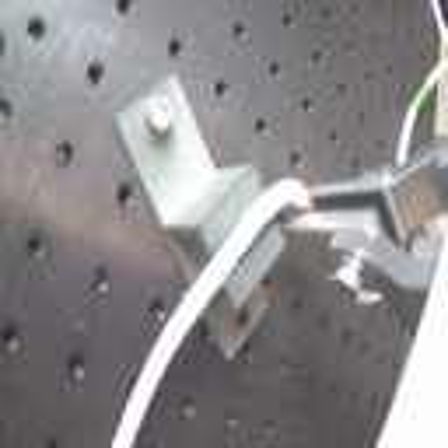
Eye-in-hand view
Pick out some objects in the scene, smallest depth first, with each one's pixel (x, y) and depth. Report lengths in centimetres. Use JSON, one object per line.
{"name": "silver screw", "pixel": [159, 110], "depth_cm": 12.8}
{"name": "metal bracket", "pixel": [194, 201], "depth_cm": 13.3}
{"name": "white cable", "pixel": [435, 75], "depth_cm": 23.7}

